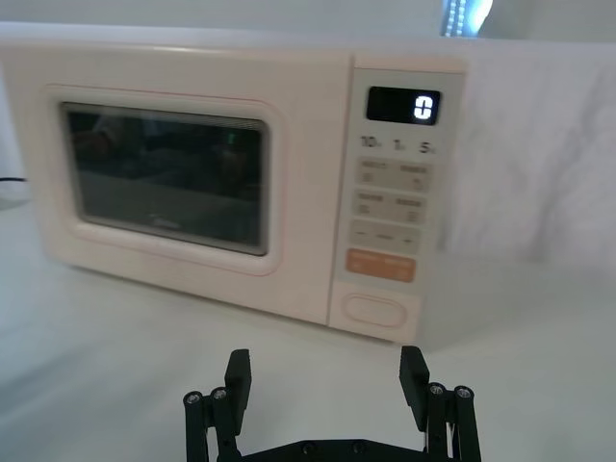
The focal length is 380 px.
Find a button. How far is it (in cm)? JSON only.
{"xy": [364, 262], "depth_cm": 32.6}
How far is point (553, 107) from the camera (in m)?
0.54
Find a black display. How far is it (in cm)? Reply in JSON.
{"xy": [390, 105], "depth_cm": 27.7}
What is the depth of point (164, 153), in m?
0.36
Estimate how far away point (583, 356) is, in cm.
36.5
